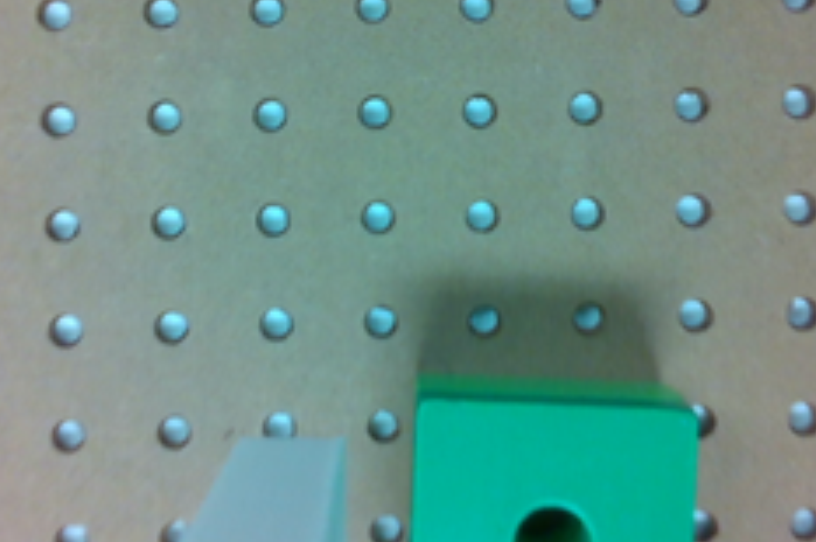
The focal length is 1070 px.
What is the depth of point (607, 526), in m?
0.228
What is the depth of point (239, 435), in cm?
26.0
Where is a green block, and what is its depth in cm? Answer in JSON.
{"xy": [555, 494], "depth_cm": 22.8}
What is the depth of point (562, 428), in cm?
22.8
